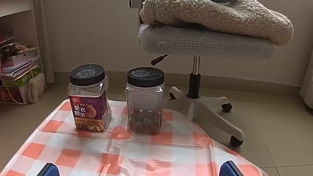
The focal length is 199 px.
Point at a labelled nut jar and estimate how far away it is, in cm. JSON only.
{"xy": [89, 100], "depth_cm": 49.5}
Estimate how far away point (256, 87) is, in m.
1.322
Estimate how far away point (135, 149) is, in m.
0.489
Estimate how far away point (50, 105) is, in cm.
122.2
